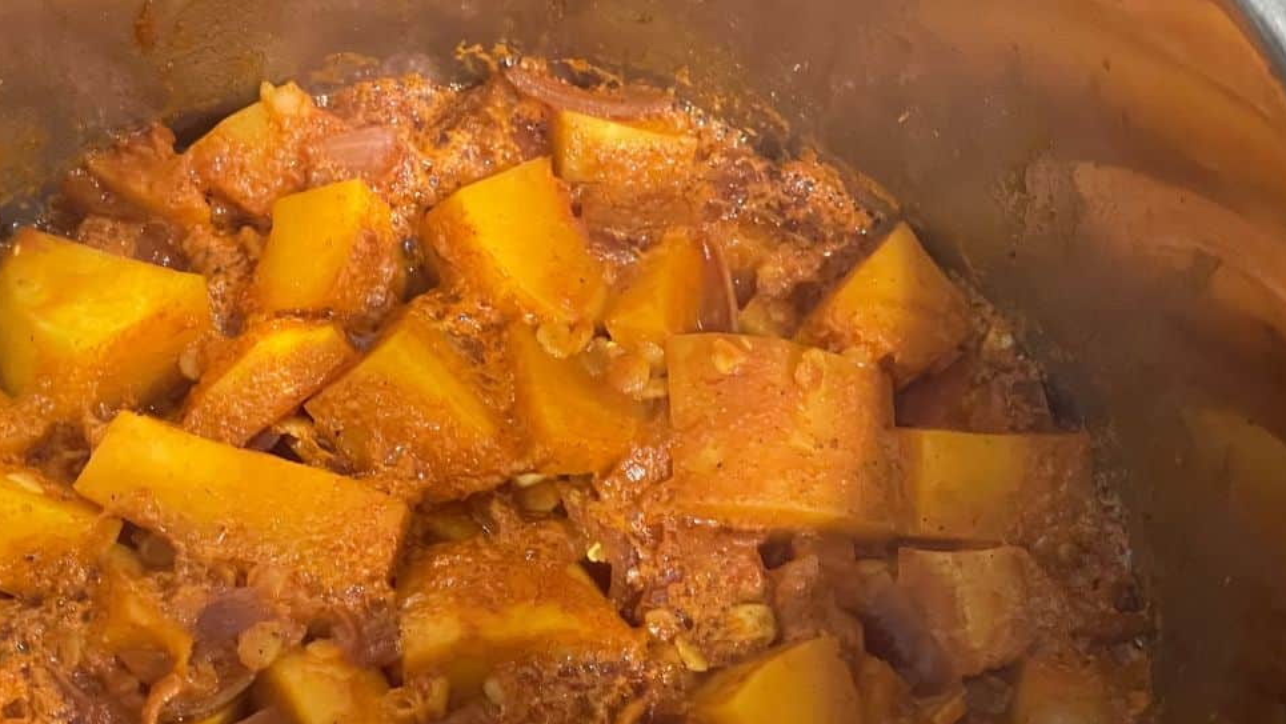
Whats the length of the butternut squash cube at pixel column 245, row 506
A. 2.3 cm
B. 10.0 cm
C. 4.8 cm
D. 1.1 cm
C. 4.8 cm
